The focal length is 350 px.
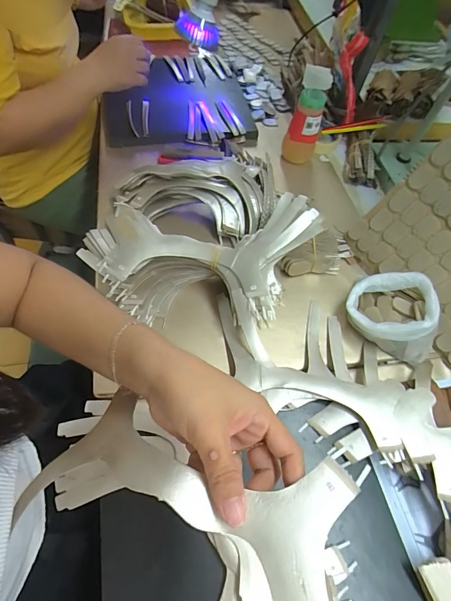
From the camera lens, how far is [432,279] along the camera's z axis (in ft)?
1.65

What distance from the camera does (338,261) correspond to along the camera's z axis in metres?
0.56

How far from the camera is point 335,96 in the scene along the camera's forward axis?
0.75m

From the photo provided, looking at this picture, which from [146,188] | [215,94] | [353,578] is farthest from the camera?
[215,94]

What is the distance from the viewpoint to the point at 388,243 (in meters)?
0.54

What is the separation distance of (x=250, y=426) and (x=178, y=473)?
0.06 metres

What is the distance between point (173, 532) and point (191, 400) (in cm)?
21.2

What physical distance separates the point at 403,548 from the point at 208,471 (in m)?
0.30

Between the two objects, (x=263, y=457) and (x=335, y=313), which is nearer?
(x=263, y=457)

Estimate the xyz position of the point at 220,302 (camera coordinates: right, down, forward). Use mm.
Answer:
(-8, 3, 514)

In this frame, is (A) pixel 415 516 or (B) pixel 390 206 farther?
(B) pixel 390 206

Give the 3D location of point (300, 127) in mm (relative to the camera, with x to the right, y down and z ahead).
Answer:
(139, -323, 645)

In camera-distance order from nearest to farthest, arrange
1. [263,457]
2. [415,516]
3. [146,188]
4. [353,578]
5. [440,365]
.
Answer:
[263,457] → [353,578] → [415,516] → [440,365] → [146,188]

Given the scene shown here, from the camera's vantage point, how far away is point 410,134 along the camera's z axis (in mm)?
697

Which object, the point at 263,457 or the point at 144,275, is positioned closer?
the point at 263,457

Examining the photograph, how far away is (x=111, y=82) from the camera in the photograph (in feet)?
2.02

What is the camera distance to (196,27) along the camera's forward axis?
62.0cm

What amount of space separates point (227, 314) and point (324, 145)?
454 mm

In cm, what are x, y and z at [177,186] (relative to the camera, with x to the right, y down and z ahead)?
(-7.8, -18.5, 56.1)

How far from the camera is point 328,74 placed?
0.59 m

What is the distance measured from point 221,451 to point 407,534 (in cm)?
31.0

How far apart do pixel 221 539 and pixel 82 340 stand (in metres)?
0.24

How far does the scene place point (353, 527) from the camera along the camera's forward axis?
0.37m
